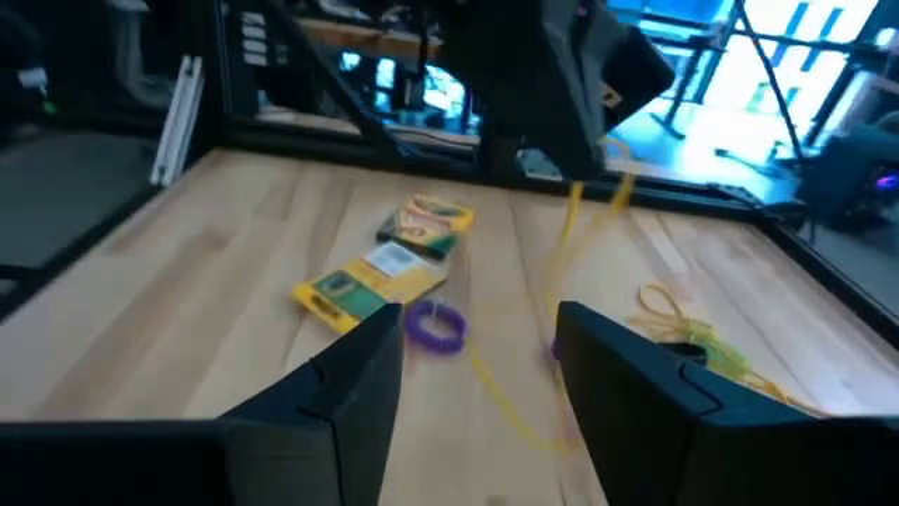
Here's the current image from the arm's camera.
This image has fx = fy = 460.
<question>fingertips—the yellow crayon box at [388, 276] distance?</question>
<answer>About 28.9 centimetres.</answer>
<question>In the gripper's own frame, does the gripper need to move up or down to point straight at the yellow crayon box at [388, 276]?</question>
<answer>Down.</answer>
